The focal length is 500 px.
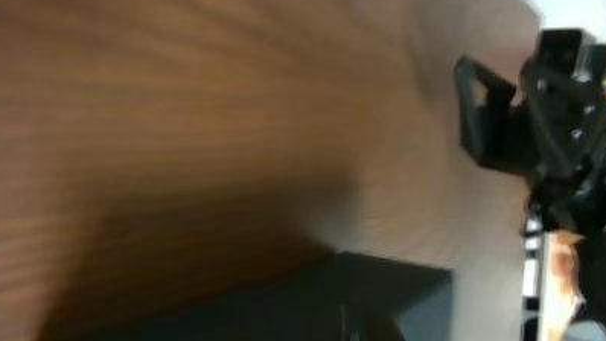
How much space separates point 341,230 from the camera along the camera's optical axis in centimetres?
34.6

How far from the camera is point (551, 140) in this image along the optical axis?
31.5 centimetres

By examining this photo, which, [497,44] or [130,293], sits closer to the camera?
[130,293]

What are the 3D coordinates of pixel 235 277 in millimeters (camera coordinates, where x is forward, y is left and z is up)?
(262, 34, -55)

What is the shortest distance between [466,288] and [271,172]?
0.417 m

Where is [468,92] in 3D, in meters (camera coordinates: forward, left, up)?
(0.364, -0.126, 0.060)

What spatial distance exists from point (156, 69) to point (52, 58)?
43mm

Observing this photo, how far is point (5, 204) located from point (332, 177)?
19.8 cm

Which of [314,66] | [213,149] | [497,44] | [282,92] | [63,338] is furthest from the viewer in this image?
[497,44]

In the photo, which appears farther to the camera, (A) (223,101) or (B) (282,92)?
(B) (282,92)

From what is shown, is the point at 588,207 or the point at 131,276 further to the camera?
the point at 588,207

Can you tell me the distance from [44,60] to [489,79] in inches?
12.06

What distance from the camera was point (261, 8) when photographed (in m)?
0.259

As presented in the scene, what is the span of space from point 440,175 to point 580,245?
5.98 inches

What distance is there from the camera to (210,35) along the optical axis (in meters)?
0.234

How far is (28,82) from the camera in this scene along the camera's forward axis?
0.173 metres

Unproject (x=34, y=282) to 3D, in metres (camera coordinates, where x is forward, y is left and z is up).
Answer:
(0.181, 0.092, -0.039)

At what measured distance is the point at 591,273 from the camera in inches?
14.67

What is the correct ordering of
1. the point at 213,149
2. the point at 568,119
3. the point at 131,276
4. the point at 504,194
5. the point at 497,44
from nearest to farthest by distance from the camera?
the point at 131,276
the point at 213,149
the point at 568,119
the point at 497,44
the point at 504,194

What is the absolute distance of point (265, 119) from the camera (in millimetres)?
271

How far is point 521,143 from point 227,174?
0.237 meters

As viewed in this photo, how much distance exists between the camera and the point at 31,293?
0.593 ft

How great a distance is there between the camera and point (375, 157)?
37.7 centimetres
